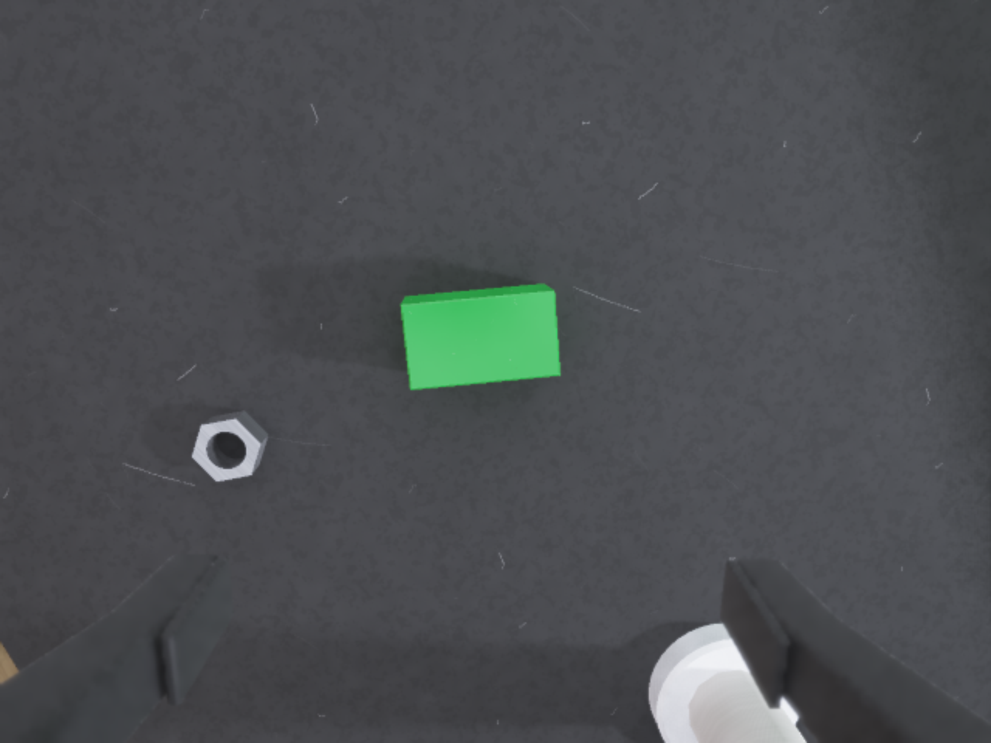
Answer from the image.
Q1. Q: in the gripper's frame, how should the end effector translate to align with point (10, 308)?
A1. left by 24.8cm / up by 0.1cm

Q2. Which way must you shift to be aligned with the nut: left or right?
A2. left

Q3. Operator check: point (398, 389) left or right of TCP?
A3. left

Q4. Approach-axis distance from fingertips to the block, please.
A4. approximately 24.0cm

Q5. From the tips of the fingers, how far is it to point (630, 554)?
A5. approximately 33.0cm

Q6. Distance from the jaw tips to the nut along the approach axis?
A6. approximately 26.2cm

Q7. From this vantage point, how far off is point (398, 389)?
A7. approximately 39.2cm

